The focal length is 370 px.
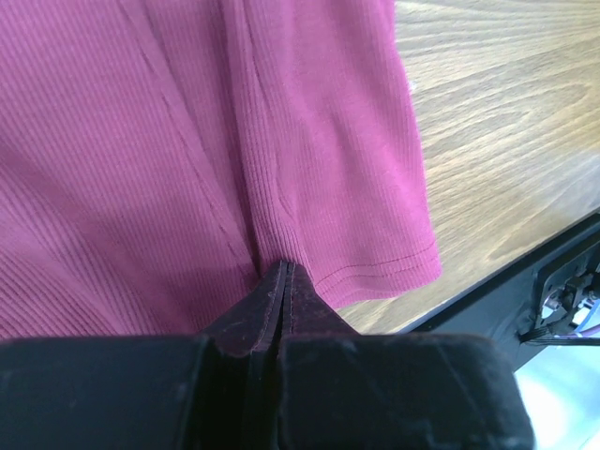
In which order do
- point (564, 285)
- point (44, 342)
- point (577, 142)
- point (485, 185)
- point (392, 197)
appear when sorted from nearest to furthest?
point (44, 342) < point (392, 197) < point (485, 185) < point (577, 142) < point (564, 285)

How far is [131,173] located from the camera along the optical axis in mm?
112

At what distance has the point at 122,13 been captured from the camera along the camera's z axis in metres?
0.097

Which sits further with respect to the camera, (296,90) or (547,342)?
(547,342)

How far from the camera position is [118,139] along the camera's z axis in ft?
0.350

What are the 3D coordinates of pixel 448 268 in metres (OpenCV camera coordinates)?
(0.093, 0.024, 0.234)

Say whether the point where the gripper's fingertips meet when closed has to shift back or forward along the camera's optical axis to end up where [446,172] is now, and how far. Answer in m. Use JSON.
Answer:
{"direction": "forward", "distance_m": 0.048}

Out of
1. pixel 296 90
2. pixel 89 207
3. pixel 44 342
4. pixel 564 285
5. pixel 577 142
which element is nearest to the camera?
pixel 44 342

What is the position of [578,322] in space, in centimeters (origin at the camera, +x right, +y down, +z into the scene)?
(27.4, 9.1, 36.0)

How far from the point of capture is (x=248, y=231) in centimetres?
14.0

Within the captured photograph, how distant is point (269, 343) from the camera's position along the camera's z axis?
0.071 meters

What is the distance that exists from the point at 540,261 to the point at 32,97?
1.127 feet

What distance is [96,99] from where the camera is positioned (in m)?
0.101

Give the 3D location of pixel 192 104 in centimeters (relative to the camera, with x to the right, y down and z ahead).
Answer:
(-3.5, -4.0, 11.7)

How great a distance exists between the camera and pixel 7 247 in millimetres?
101

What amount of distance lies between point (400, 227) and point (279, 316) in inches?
3.30

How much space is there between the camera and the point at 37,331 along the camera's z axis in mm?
112

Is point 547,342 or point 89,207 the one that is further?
point 547,342

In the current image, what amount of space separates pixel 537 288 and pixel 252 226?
285 millimetres

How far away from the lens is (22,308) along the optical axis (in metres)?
0.108

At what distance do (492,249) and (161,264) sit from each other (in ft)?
0.726

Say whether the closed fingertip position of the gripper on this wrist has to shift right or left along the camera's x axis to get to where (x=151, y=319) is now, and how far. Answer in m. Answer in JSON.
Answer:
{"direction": "left", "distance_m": 0.048}

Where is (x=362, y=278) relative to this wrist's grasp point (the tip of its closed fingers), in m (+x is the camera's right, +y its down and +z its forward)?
(0.033, 0.006, 0.020)

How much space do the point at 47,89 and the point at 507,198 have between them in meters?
0.248

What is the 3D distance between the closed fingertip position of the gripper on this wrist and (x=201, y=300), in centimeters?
3.6

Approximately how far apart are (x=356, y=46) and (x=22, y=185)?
4.51 inches

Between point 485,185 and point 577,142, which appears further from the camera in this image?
point 577,142
